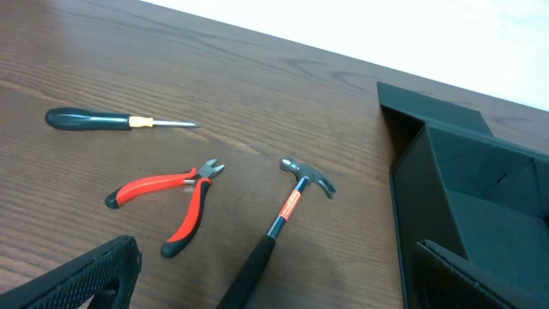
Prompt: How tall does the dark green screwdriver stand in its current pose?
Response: 0.8in

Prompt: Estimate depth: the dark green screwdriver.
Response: 11.0in

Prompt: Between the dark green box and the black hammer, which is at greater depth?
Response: the dark green box

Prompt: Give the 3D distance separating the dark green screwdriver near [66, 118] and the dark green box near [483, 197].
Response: 19.0in

